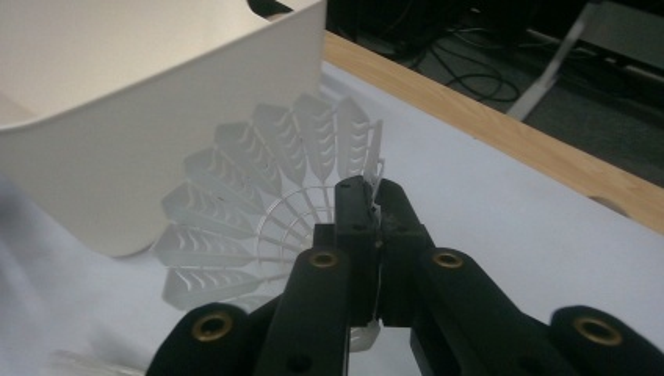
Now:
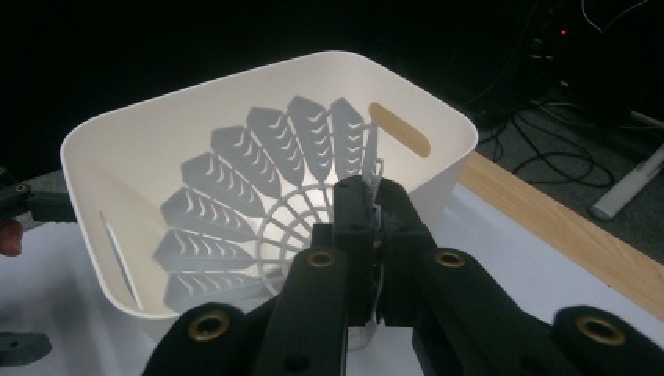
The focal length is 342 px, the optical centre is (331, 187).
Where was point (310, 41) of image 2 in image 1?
out of view
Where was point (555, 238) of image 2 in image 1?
[437, 113]
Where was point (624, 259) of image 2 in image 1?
[492, 121]
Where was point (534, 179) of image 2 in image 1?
hidden
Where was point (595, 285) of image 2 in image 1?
[464, 139]
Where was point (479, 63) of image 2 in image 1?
out of view
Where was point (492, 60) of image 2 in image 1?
out of view
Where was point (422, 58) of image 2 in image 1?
out of view
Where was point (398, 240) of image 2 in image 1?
on the gripper
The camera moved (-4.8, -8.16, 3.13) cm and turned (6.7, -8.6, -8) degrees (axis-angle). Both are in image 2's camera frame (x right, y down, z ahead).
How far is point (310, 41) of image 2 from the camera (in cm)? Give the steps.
Match in image 1: out of view, so can't triangulate
Estimated depth ~ 140.5 cm
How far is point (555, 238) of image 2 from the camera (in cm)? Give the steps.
Match in image 1: (437, 113)
Lens distortion: small
Without the rotation = (437, 113) rotated by (-6.7, 8.6, 8) degrees = (501, 170)
Parallax in y = 170 - 238 = -68 px
Pixels from centre = 170 - 187 = -17 px
Depth = (focal length * move down - pixels from centre * move ahead) / parallax = (342 * (-8.16) - (-17) * 3.13) / (-68) = (-2790.72 - (-53.21)) / (-68) = -2737.51 / (-68) = 40.3 cm
